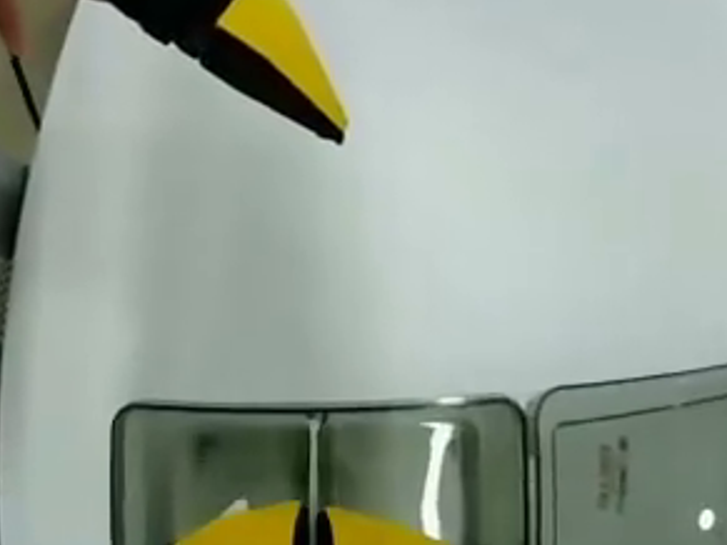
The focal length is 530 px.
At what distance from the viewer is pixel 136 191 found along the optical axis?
208mm

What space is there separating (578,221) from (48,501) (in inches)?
9.42

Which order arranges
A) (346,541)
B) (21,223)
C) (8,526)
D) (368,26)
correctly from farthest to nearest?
(368,26) → (21,223) → (8,526) → (346,541)

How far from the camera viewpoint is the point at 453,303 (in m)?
0.192

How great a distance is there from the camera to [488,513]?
0.157m

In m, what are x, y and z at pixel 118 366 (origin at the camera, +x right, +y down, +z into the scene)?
(-0.093, 0.036, 0.185)

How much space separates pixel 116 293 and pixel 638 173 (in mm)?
226

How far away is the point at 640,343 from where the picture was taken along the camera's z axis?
18.6 cm

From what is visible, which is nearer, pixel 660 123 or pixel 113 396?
pixel 113 396

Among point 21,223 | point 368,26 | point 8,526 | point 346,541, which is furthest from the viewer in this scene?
point 368,26

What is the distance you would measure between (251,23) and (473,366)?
0.438ft

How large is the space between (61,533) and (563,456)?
0.603ft

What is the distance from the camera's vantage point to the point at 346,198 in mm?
205

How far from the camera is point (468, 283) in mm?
194

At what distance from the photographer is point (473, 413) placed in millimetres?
139

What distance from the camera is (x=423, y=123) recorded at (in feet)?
0.708

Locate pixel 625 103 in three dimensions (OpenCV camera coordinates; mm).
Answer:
(126, -79, 221)

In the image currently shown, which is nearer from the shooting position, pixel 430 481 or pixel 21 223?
pixel 430 481

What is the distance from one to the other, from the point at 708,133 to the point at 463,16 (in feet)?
0.446

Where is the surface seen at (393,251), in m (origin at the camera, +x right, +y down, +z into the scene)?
(0.011, -0.008, 0.198)

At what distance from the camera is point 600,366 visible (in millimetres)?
184

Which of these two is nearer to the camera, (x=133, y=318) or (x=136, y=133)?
(x=133, y=318)
